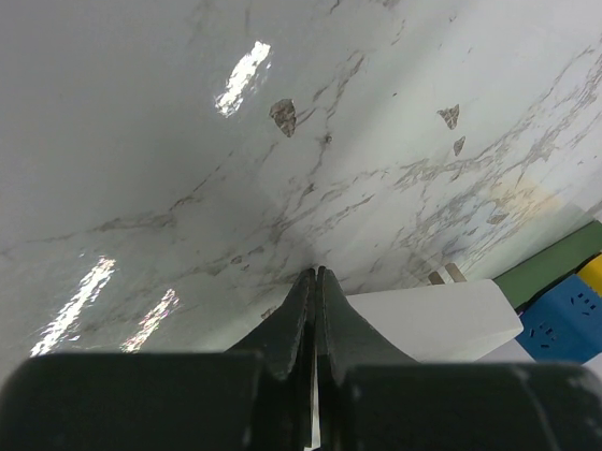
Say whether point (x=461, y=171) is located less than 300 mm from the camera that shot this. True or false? True
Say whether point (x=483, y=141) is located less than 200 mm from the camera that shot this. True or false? True
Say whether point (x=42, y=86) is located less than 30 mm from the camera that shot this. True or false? False
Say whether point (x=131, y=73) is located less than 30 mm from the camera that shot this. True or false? False
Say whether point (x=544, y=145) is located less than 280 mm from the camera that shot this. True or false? True
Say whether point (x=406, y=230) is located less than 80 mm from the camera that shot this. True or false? False
